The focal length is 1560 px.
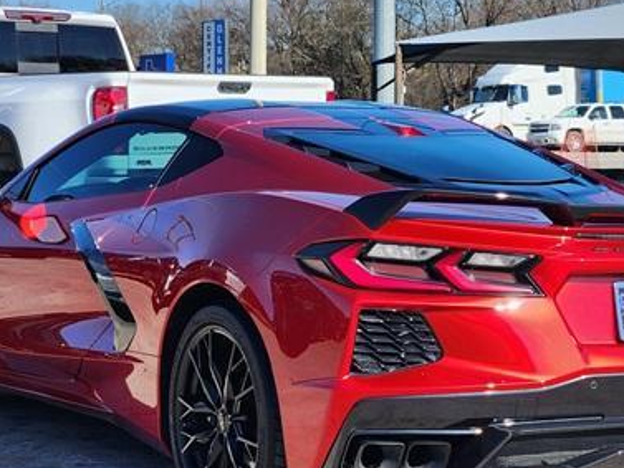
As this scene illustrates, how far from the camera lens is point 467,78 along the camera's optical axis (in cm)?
7012

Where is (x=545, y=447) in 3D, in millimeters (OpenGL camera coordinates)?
(663, -606, -4407)

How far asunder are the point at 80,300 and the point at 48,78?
20.6 ft

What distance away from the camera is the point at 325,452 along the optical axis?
4402mm

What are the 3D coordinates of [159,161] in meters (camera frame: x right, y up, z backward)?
(-0.56, 0.27, -5.75)

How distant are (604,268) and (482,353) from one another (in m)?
0.46

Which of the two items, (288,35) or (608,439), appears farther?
(288,35)

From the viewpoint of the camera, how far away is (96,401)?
579 cm

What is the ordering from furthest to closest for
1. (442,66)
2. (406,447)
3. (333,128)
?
(442,66), (333,128), (406,447)

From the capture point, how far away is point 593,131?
49.2m

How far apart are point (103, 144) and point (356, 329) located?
7.41ft

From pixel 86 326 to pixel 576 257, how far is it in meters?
2.14

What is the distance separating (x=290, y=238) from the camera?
4.63m

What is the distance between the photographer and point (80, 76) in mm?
11617

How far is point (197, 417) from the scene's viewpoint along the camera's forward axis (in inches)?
200

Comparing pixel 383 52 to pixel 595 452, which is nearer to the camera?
pixel 595 452

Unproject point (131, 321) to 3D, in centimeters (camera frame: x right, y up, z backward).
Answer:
(-63, -31, -549)

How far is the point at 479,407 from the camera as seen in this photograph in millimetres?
4337

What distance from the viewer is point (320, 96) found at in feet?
40.2

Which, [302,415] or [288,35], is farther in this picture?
[288,35]

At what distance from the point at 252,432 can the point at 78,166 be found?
1.93 meters

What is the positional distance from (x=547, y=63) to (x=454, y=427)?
27.2 m

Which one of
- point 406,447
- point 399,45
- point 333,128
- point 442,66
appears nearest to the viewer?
point 406,447
